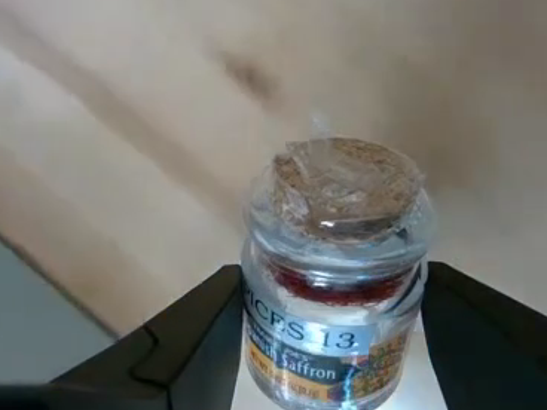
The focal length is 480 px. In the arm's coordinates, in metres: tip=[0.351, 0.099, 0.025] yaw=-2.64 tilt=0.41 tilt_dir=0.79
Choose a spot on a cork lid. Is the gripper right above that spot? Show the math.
Cork lid: at (347, 184)
Where the gripper would land: (334, 282)
Offset right in the picture ≈ 0.002 m
Offset up in the picture ≈ 0.027 m
Picture right, in the arm's axes = (cos(yaw), sin(yaw)) = (cos(-2.64), sin(-2.64)) = (-0.877, -0.481)
Picture up, in the arm's axes = (-sin(yaw), cos(yaw)) = (0.481, -0.877)
Move = offset right * picture right + offset up * picture up = 0.002 * (-0.877, -0.481) + 0.027 * (0.481, -0.877) = (0.011, -0.025) m
New position = tip + move = (0.351, 0.099) + (0.011, -0.025) = (0.362, 0.074) m
Length of the move = sqrt(0.011^2 + (-0.025)^2) = 0.027 m
Lined up (within 0.02 m)? 0.027 >= 0.02, so no
